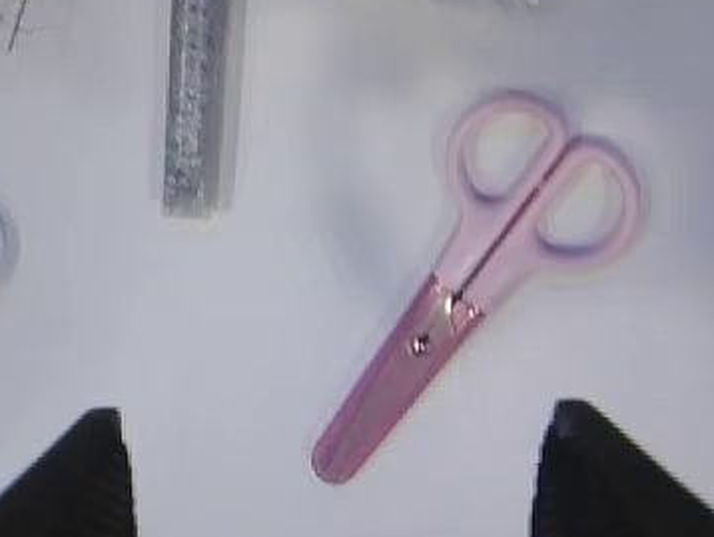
> Could you work out the distance between point (x=276, y=100) and the pink scissors located at (x=477, y=278)? Reply in plain English.
The pink scissors located at (x=477, y=278) lies at a distance from point (x=276, y=100) of about 7.5 cm.
> Depth estimate for the pink scissors located at (x=477, y=278), please. Reply in plain English.
In camera coordinates, the pink scissors located at (x=477, y=278) has a depth of 26.5 cm.
> Measure how far point (x=403, y=446) and point (x=20, y=44) are from each other. Reply in plain English.
The 3D distance between point (x=403, y=446) and point (x=20, y=44) comes to 16.3 cm.
> Depth to point (x=659, y=96), please. Reply in plain English.
Point (x=659, y=96) has a depth from the camera of 25.1 cm.
> From the viewpoint of this shot, is point (x=623, y=284) under 40 cm away?
yes
> what depth is point (x=20, y=44) at
Reply in plain English.
In camera coordinates, point (x=20, y=44) has a depth of 28.7 cm.
